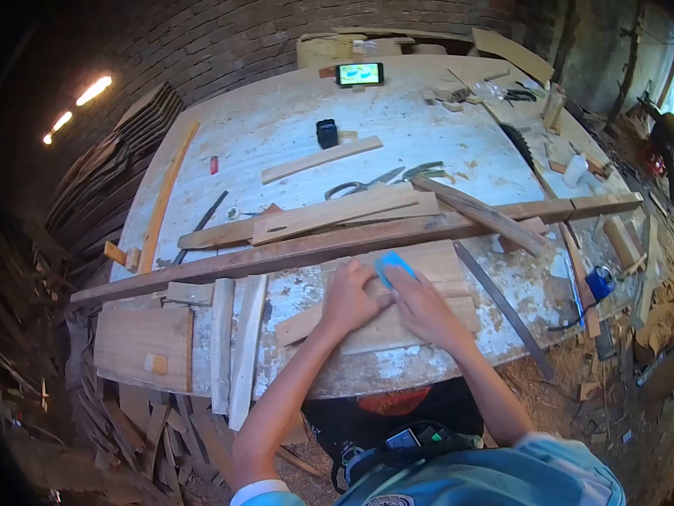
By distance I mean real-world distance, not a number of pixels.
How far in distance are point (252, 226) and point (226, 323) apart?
0.19m

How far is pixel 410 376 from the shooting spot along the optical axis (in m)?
0.35

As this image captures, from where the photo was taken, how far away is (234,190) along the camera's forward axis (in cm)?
61.6

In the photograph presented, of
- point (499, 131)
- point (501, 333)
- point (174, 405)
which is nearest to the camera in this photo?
point (501, 333)

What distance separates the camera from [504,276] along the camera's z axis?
392 millimetres

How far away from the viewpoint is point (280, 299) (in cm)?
45.4

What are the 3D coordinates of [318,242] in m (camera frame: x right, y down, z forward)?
(-0.031, -0.018, 0.438)

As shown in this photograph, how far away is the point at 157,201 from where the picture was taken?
0.64 meters

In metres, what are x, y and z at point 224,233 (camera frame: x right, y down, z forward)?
(-0.238, -0.042, 0.508)

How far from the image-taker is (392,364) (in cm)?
36.7

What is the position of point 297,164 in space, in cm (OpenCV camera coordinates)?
(-10.0, -21.8, 60.9)

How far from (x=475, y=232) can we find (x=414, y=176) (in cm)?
16.6

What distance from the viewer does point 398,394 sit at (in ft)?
3.34

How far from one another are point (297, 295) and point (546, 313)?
1.506 ft

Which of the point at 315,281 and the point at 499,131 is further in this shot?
the point at 499,131

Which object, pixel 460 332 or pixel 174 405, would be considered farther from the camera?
pixel 174 405

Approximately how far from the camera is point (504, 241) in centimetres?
41.7

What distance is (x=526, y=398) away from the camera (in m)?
0.86

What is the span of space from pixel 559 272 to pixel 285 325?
0.52 metres

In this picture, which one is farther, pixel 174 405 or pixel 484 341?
pixel 174 405

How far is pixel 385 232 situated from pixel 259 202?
318mm

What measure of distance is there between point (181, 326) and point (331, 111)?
707 mm

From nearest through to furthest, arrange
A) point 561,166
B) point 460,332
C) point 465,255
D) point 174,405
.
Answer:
1. point 460,332
2. point 465,255
3. point 561,166
4. point 174,405
